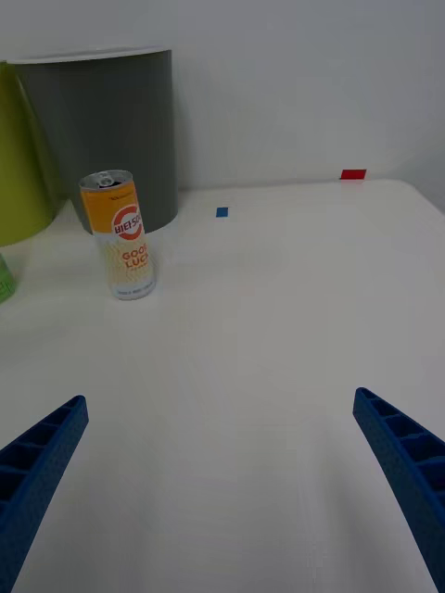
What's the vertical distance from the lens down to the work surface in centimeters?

25.3 cm

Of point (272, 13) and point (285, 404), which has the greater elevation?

point (272, 13)

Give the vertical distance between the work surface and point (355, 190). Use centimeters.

0.0 cm

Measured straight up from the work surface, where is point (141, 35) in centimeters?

24.1 cm

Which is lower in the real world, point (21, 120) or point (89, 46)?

point (21, 120)

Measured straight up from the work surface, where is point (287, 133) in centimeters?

8.9 cm

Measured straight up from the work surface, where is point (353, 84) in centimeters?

15.7 cm

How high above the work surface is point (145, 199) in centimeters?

5.3 cm

